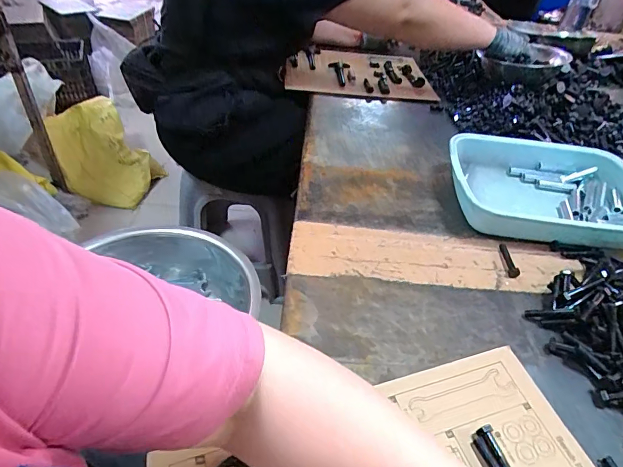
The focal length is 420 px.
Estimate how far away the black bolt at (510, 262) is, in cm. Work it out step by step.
Endpoints: (500, 243), (516, 278)
Real size ~ 5.4 cm
Size in pixels = sqrt((516 - 500)**2 + (278 - 243)**2) = 38 px
Distance = focal length * real size / size in pixels = 420 * 5.4 / 38 = 59.7 cm
